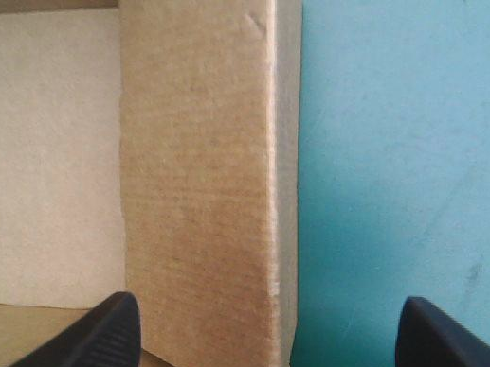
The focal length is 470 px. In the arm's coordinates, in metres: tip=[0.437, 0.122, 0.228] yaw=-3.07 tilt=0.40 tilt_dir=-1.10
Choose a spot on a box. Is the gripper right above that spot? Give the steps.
Box: at (97, 213)
Going straight down, the gripper lands at: (305, 265)
Error right in the image ≈ -0.122 m
Error up in the image ≈ 0.027 m
Image right, in the arm's axes = (cos(yaw), sin(yaw)) = (cos(-3.07), sin(-3.07)) = (-0.997, -0.072)
Image up, in the arm's axes = (-sin(yaw), cos(yaw)) = (0.072, -0.997)
Move = error right * image right + error up * image up = -0.122 * (-0.997, -0.072) + 0.027 * (0.072, -0.997) = (0.124, -0.018) m
Goal = tip + move = (0.437, 0.122) + (0.124, -0.018) = (0.561, 0.104) m
Distance to move = sqrt(0.124^2 + (-0.018)^2) = 0.125 m
Lined up (within 0.02 m)? 0.125 >= 0.02, so no
